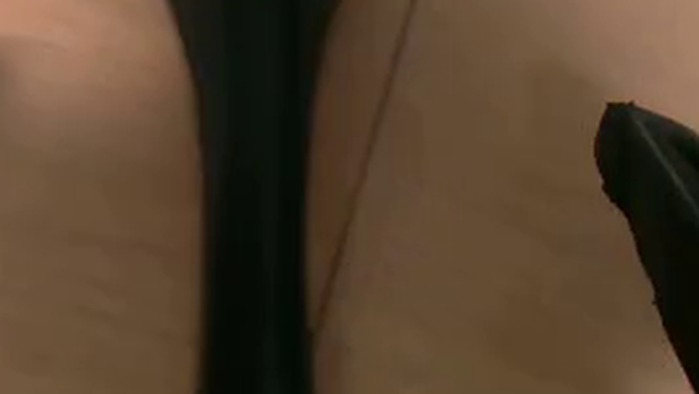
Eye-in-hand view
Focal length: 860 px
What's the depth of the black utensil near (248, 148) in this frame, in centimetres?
15.6 cm.
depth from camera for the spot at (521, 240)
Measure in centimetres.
16.5 cm.
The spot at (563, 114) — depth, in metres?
0.174 m.
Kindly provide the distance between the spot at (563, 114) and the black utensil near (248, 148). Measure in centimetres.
6.2 cm.
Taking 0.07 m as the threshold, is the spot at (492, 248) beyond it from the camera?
Yes.
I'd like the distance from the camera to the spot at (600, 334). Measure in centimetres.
16.1 cm.
